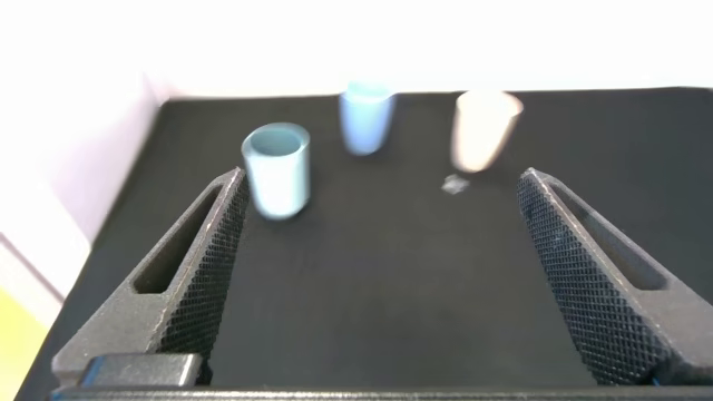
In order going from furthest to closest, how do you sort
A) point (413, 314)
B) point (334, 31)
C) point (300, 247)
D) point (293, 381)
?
point (334, 31), point (300, 247), point (413, 314), point (293, 381)

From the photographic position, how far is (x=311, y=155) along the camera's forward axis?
1.905 feet

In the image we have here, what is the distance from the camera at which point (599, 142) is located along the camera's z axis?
0.628 meters

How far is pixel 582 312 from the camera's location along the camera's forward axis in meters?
0.088

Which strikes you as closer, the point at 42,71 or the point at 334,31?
the point at 42,71

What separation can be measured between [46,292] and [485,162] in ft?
2.038

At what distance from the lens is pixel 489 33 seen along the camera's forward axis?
0.684 meters

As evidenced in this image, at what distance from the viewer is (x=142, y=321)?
0.234ft

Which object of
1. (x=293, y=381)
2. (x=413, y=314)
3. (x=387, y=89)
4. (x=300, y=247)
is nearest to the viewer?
(x=293, y=381)

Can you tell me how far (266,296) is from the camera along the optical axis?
0.385 m

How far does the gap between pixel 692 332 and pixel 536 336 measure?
33.4 cm

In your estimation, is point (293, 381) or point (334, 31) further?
point (334, 31)

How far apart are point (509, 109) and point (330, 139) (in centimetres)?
28.2

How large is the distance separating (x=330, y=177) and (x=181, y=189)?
0.706 ft

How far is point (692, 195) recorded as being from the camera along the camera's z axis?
0.531 metres

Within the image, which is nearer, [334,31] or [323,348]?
[323,348]

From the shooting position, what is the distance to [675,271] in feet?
1.390

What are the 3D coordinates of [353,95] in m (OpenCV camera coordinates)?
(0.006, -0.158, 0.546)

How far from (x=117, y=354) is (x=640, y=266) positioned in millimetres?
111

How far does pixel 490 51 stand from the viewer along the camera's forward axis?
707mm

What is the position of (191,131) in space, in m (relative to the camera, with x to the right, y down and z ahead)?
(-0.278, -0.118, 0.629)

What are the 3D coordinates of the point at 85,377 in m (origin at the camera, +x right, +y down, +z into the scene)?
(-0.046, 0.031, 0.061)

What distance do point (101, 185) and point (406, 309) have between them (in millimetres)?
421
